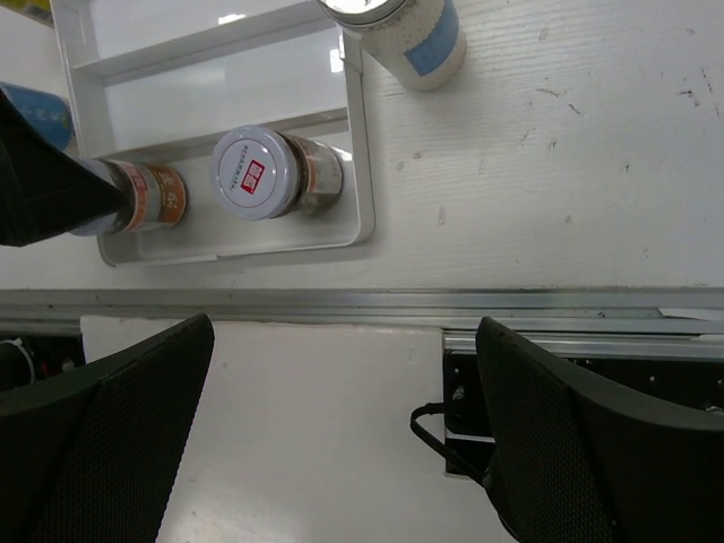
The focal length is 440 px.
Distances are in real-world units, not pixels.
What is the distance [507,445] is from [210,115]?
382 millimetres

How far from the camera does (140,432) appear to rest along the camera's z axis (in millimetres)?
103

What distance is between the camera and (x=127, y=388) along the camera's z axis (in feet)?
0.316

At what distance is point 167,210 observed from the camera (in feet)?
1.289

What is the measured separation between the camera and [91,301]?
0.499 meters

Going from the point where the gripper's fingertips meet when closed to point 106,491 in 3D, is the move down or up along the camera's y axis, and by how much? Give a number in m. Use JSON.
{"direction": "down", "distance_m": 0.027}

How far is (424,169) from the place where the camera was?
0.349m

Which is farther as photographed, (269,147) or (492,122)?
(492,122)

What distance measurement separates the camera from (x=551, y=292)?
336 mm

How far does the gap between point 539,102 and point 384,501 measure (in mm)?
360

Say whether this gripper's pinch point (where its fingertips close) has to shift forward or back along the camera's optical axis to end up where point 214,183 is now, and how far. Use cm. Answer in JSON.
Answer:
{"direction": "forward", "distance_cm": 15.0}

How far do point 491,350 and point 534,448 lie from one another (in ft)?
0.121

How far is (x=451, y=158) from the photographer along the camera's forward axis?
0.341 m

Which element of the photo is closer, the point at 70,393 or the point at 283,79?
the point at 70,393

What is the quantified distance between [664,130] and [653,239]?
7.3 centimetres

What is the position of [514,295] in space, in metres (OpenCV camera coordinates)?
(0.119, 0.014, 0.347)

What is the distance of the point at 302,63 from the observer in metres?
0.362

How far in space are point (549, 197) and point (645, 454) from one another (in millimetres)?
292

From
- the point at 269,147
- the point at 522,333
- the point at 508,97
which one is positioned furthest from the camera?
the point at 522,333

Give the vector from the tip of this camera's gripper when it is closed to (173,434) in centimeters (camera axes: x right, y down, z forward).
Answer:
(-4.5, 2.6, -3.0)

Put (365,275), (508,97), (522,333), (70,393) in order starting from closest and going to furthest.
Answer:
1. (70,393)
2. (508,97)
3. (522,333)
4. (365,275)

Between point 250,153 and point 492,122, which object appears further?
point 492,122

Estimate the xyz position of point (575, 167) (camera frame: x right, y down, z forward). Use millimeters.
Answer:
(152, -79, 314)

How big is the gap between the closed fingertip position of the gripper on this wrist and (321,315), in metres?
0.255

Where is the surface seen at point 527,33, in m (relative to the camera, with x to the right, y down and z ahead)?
(0.117, -0.173, 0.310)

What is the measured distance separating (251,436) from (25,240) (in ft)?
0.905

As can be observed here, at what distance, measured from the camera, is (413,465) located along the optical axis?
39.0 cm
